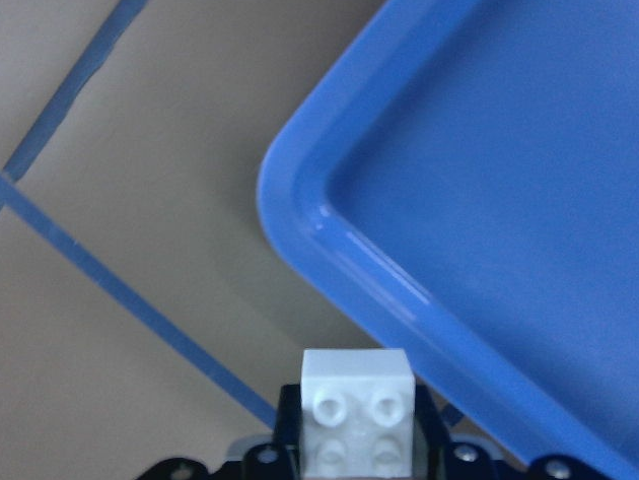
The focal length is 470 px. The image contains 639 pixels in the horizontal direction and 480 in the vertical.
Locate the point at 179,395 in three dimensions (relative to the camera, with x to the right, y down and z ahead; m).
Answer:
(-0.072, 0.080, 0.243)

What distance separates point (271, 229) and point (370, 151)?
56mm

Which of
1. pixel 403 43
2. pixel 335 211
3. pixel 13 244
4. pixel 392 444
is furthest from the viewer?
pixel 13 244

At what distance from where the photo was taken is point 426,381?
0.681ft

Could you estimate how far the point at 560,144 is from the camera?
0.20 meters

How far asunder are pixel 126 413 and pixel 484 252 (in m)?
0.20

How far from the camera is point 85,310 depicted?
240mm

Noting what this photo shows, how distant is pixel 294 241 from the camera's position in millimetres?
207

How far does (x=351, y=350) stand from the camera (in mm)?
154

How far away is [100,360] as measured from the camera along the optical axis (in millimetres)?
244

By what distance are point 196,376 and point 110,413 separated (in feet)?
0.17

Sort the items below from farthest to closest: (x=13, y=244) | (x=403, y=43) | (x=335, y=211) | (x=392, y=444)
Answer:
(x=13, y=244), (x=335, y=211), (x=403, y=43), (x=392, y=444)

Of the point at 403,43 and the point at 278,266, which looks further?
the point at 278,266

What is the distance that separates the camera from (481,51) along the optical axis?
19.8cm

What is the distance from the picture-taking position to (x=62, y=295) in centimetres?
23.9

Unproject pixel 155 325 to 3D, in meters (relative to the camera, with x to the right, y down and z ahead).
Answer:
(-0.083, 0.043, 0.238)

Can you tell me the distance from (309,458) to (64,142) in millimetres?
185

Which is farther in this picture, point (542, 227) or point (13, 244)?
point (13, 244)

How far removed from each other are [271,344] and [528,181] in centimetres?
14.2

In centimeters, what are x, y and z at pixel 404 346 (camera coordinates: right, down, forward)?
(3.8, 4.7, 20.8)

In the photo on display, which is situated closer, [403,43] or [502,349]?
[403,43]

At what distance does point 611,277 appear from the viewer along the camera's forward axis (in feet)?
0.69

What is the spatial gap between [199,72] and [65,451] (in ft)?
0.69
